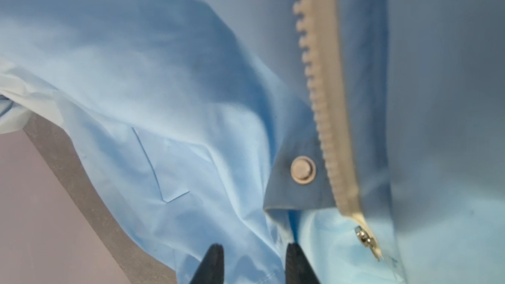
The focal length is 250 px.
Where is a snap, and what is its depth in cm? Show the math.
Location: (303, 169)
Opposite edges: (303, 156), (303, 184)
Size in pixels = 184 - 156 = 28 px
True size ≈ 1.1 cm
Distance from the camera = focal length × true size / size in pixels = 250 × 1.1 / 28 = 9.8 cm
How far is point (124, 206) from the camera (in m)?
0.25
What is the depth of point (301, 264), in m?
0.08
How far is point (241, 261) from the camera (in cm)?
18.7
